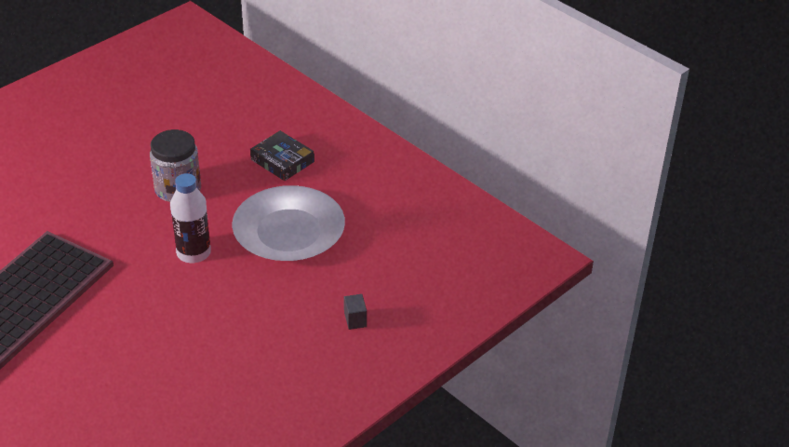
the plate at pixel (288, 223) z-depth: 2.0 metres
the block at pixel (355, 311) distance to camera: 1.9 metres
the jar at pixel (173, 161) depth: 2.0 metres
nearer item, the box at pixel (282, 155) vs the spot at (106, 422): The spot at (106, 422)
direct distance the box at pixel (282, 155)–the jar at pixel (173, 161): 0.2 metres
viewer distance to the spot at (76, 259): 2.0 metres
